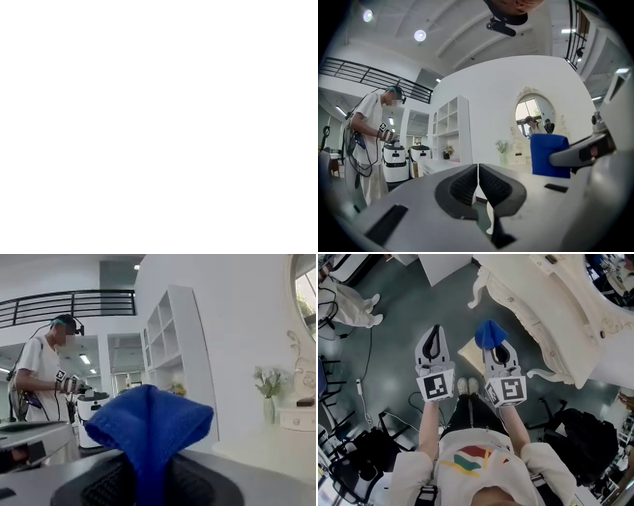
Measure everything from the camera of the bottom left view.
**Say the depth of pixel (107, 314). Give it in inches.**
131.9 inches

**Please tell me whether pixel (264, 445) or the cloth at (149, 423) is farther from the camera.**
pixel (264, 445)

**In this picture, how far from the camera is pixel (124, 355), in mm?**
4692 millimetres

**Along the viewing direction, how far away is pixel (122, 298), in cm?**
351.6 centimetres

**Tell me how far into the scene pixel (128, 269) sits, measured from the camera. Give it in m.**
3.891 metres

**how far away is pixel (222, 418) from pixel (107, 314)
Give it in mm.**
3490 millimetres

